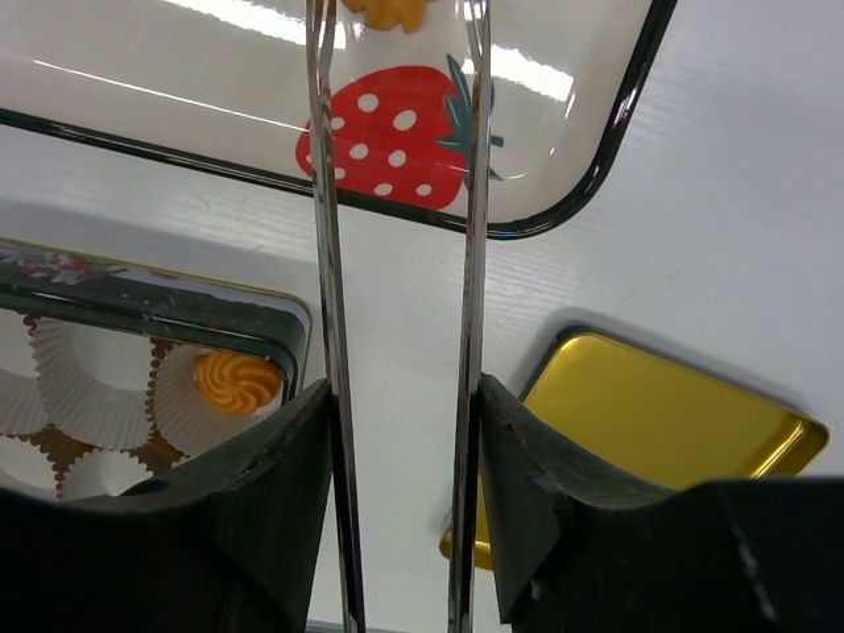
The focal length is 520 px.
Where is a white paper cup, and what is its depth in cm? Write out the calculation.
Location: (24, 414)
Opposite edges: (24, 322), (24, 433)
Span in the image = 433 - 322 = 111 px
Actual span ≈ 5.3 cm
Depth = focal length × actual span / span in the image = 520 × 5.3 / 111 = 24.8 cm
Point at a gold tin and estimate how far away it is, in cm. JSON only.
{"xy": [678, 427], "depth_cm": 29.8}
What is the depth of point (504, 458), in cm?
9.9
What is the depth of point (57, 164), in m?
0.222
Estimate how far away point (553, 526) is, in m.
0.062
